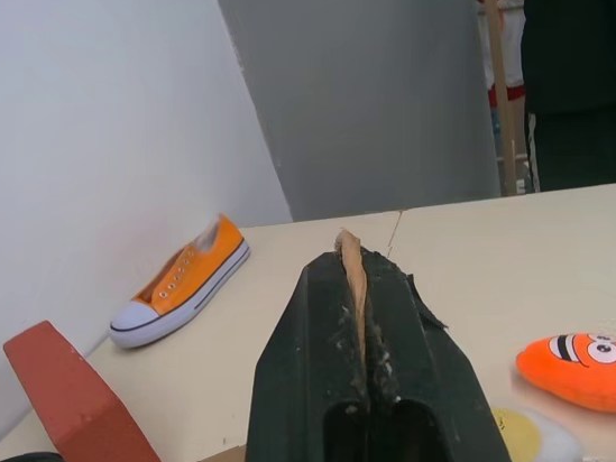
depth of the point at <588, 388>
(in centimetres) It's roughly 30.8 cm from the lens.
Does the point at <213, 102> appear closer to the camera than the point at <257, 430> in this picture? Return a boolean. False
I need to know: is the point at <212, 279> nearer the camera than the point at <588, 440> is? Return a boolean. False
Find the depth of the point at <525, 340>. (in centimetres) 39.0 cm or so.
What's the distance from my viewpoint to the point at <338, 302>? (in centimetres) 7.1 cm.
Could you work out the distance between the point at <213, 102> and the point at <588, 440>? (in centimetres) Close to 77.5 cm.
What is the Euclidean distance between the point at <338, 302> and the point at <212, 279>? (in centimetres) Looks like 60.0 cm.
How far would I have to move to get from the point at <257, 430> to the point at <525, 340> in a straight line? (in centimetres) Close to 39.3 cm.
